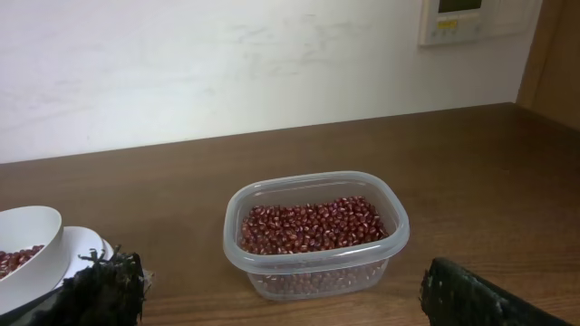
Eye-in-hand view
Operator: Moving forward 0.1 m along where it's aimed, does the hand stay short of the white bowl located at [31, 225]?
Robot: Yep
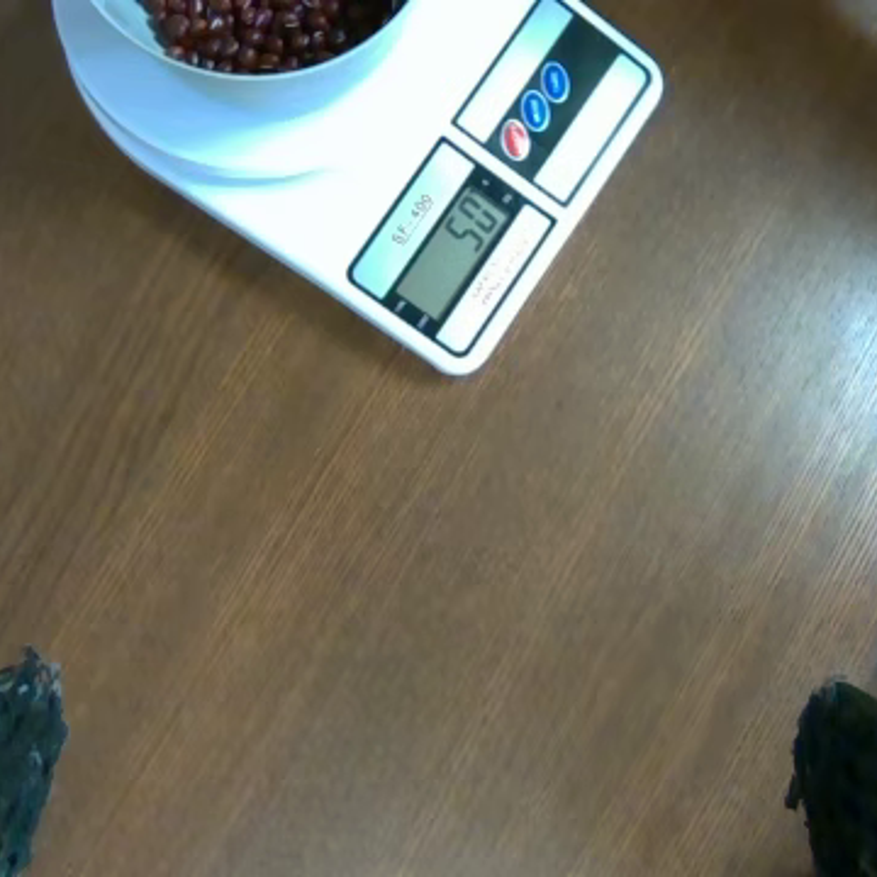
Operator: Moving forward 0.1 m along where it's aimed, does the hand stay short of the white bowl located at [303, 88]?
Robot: Yep
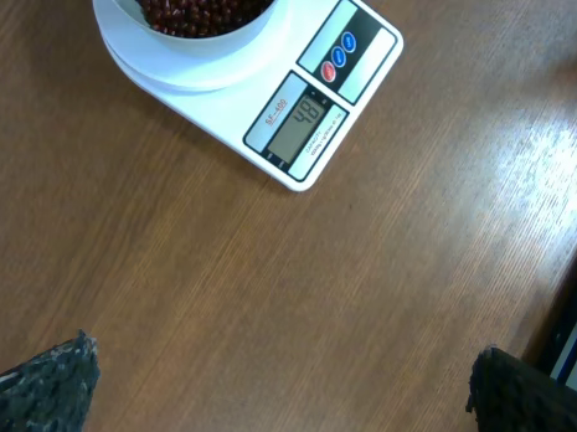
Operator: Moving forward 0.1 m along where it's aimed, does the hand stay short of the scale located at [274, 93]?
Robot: Yep
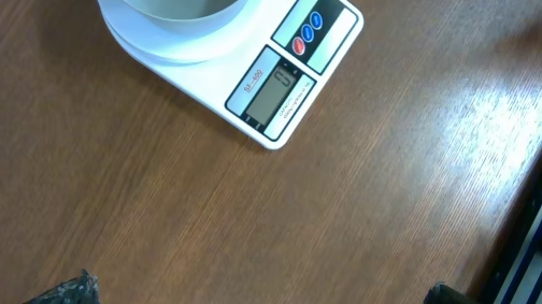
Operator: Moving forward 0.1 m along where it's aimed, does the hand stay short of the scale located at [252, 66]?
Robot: Yep
